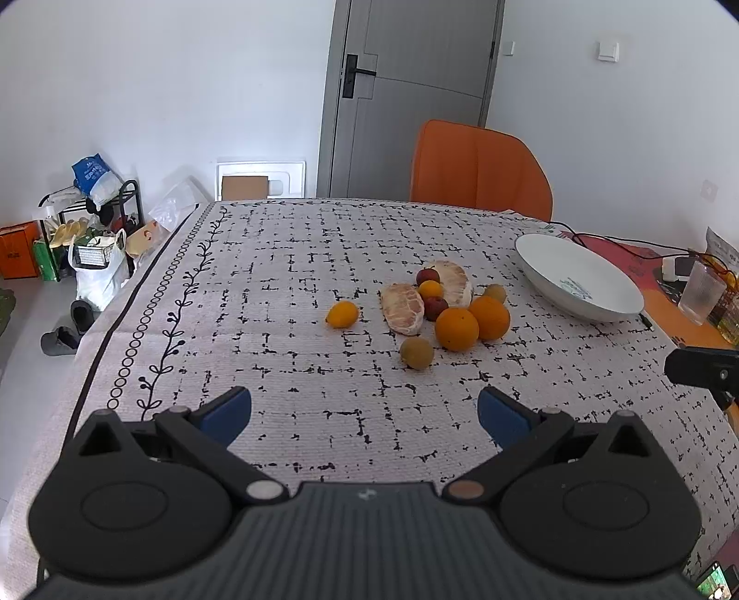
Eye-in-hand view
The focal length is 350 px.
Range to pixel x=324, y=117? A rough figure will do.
154 cm.

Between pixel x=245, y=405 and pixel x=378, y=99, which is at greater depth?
Pixel x=378, y=99.

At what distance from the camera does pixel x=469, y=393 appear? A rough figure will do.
26 cm.

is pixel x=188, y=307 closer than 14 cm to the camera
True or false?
False.

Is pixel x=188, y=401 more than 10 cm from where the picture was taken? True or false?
True.

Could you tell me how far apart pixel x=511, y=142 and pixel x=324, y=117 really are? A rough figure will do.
103 cm.

